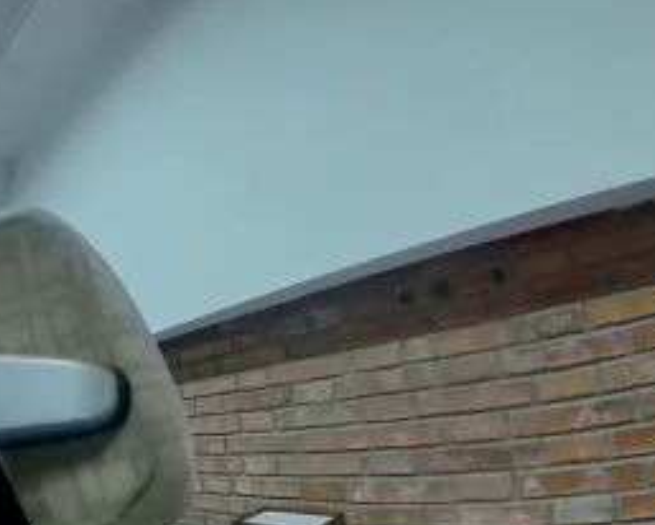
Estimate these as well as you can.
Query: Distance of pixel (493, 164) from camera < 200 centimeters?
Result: Yes.
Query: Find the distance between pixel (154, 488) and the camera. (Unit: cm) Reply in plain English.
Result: The camera sees pixel (154, 488) at a depth of 11.2 centimeters.
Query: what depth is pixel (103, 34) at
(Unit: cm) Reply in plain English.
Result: The camera is separated from pixel (103, 34) by 184.1 centimeters.
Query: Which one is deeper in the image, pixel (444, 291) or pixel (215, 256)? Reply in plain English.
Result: From the camera's viewpoint, the farther of pixel (215, 256) and pixel (444, 291) is pixel (215, 256).
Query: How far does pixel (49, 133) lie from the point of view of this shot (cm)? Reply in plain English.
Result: Pixel (49, 133) has a depth from the camera of 210.8 centimeters.
